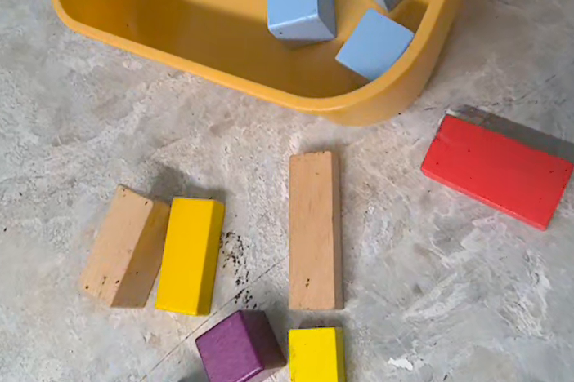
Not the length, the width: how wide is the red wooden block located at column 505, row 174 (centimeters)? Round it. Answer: roughly 3 centimeters
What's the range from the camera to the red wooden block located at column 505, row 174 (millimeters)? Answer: roughly 250 millimeters
